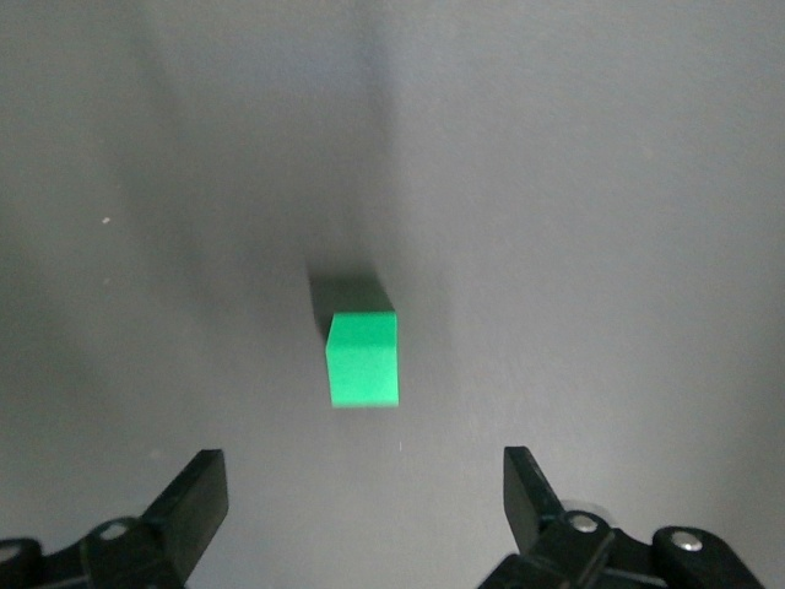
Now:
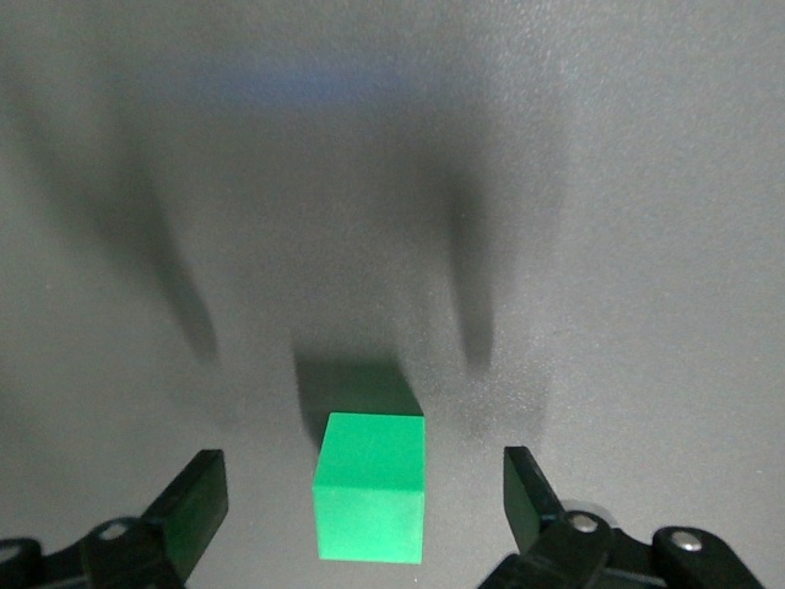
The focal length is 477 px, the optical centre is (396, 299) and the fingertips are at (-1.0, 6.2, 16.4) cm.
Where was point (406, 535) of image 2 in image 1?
[387, 381]
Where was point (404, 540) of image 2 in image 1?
[386, 385]
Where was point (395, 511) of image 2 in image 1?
[379, 363]
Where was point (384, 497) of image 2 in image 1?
[371, 354]
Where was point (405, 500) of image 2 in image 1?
[384, 355]
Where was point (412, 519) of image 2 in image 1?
[390, 369]
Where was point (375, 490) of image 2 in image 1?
[365, 349]
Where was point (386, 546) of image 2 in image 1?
[376, 390]
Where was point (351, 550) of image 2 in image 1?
[353, 393]
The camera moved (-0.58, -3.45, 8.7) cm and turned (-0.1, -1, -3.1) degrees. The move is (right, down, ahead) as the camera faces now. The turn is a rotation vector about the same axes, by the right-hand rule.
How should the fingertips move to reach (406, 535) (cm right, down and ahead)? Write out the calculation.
Match in image 1: (387, 381)
Lens distortion: small
Corrected for the turn = (387, 381) rotated by (0.1, 1, 3.1) degrees = (391, 380)
Shift in y = 380 - 535 = -155 px
Pixels from centre = 380 - 299 = 81 px
Depth = (focal length * move down - pixels from centre * move ahead) / shift = (477 * (-3.45) - 81 * 8.7) / (-155) = (-1645.65 - 704.7) / (-155) = -2350.35 / (-155) = 15.2 cm
Right of the camera = (x - centre x) * depth / focal length = (406 - 396) * 15.2 / 477 = 0.3 cm
Down from the camera = (y - centre y) * depth / focal length = (535 - 299) * 15.2 / 477 = 7.5 cm
From the fingertips = (right, down, depth) - fingertips = (0.3, 7.5, 15.2) - (-1.0, 6.2, 16.4) = (1.3, 1.3, -1.2) cm
Is that point where the fingertips would close? maybe
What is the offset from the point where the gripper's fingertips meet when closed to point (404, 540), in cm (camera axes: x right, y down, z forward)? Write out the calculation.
Match in image 1: (386, 385)
Lens distortion: small
Corrected for the turn = (386, 385) rotated by (0.1, 1, 3.1) degrees = (390, 384)
Shift in y = 384 - 540 = -156 px
Pixels from centre = 384 - 299 = 85 px
Depth = (focal length * move down - pixels from centre * move ahead) / shift = (477 * (-3.45) - 85 * 8.7) / (-156) = (-1645.65 - 739.5) / (-156) = -2385.15 / (-156) = 15.3 cm
Right of the camera = (x - centre x) * depth / focal length = (404 - 396) * 15.3 / 477 = 0.3 cm
Down from the camera = (y - centre y) * depth / focal length = (540 - 299) * 15.3 / 477 = 7.7 cm
From the fingertips = (right, down, depth) - fingertips = (0.3, 7.7, 15.3) - (-1.0, 6.2, 16.4) = (1.3, 1.5, -1.1) cm
Is that point where the fingertips would close? maybe
